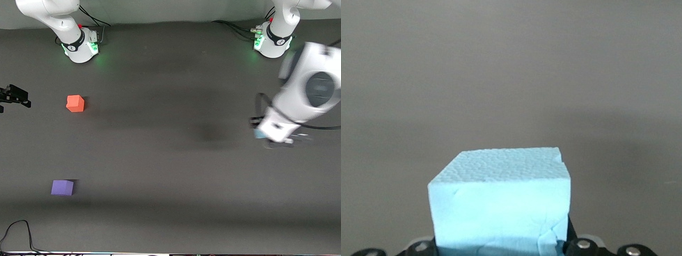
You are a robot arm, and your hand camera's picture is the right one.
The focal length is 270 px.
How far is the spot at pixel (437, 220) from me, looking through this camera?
Approximately 119 mm
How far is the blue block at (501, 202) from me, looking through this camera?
Approximately 118 mm
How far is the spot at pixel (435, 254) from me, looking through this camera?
Approximately 113 mm
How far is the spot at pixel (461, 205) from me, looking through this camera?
Approximately 119 mm
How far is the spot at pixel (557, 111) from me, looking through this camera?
Approximately 420 mm
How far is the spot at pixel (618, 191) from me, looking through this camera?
Approximately 443 mm
